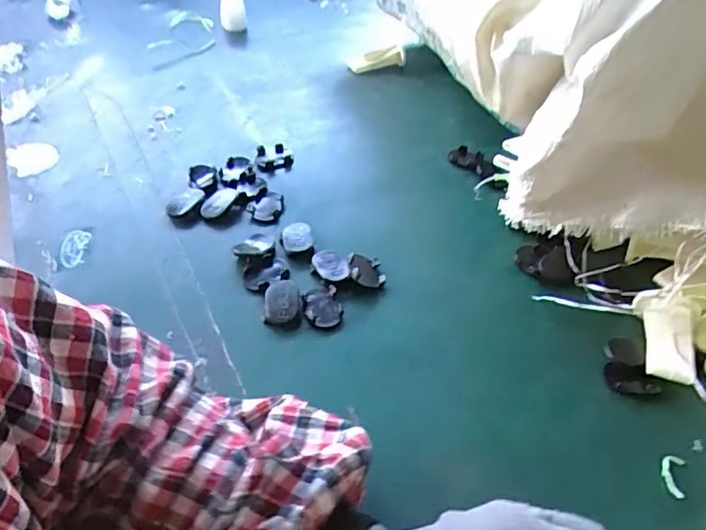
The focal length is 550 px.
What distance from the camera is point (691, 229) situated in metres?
0.432

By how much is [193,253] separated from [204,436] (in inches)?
9.35

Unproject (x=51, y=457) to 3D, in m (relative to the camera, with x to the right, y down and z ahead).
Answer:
(-0.140, 0.090, 0.254)

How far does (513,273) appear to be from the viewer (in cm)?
50.5

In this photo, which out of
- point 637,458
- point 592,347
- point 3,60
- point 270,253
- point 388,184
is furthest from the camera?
point 3,60

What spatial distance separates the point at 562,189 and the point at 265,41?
617 mm

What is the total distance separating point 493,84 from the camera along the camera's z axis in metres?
0.502

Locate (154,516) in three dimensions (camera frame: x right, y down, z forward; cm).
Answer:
(-10.7, 13.6, 29.5)

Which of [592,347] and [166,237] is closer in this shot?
[592,347]

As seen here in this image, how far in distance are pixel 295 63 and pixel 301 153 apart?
0.217m

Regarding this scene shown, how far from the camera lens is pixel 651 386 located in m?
0.415

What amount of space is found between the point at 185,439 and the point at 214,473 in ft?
0.089

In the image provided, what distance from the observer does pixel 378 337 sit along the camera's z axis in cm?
45.0

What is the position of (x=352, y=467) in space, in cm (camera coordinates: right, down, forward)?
(0.0, 10.8, 29.3)

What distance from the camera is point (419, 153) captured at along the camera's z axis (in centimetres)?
68.4

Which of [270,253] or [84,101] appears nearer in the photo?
[270,253]

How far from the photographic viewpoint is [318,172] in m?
0.633

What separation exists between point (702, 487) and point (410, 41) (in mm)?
716

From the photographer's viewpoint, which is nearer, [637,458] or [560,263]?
[637,458]

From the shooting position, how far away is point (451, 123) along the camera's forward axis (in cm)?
69.9

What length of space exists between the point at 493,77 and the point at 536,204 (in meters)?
0.122

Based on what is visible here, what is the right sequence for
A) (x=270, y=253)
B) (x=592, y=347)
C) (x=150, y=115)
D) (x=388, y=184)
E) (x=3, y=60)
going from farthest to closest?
(x=3, y=60) → (x=150, y=115) → (x=388, y=184) → (x=270, y=253) → (x=592, y=347)

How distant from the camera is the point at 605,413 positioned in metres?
0.405
